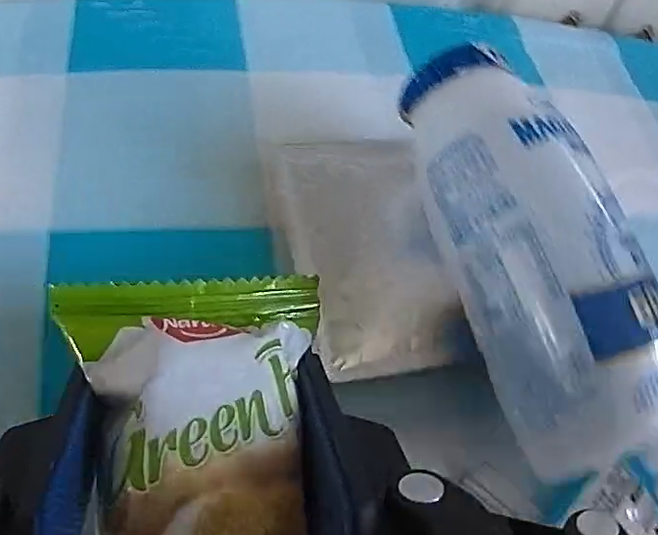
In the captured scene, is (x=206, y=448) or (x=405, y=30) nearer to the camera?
(x=206, y=448)

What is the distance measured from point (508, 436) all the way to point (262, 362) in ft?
0.23

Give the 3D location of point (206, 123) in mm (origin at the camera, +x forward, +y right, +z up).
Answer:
(163, -34, 40)

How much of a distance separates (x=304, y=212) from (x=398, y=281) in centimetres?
2.9

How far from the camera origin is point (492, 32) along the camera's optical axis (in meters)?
0.21

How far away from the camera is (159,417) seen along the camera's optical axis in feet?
0.33

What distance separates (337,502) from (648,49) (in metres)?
0.26

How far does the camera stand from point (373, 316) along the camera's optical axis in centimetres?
13.9

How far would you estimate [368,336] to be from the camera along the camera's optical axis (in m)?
0.14

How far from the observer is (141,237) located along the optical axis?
0.464 feet

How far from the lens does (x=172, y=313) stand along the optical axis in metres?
0.11

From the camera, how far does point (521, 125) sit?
116 millimetres

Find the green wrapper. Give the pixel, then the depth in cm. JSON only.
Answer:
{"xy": [208, 465], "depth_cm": 9.7}

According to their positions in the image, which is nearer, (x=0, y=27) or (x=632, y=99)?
(x=0, y=27)

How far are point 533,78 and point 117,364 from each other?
178mm

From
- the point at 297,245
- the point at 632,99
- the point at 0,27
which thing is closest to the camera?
the point at 297,245

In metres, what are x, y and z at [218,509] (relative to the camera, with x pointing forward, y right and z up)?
(0.094, -0.017, -0.041)

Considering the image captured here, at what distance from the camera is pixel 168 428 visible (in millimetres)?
99
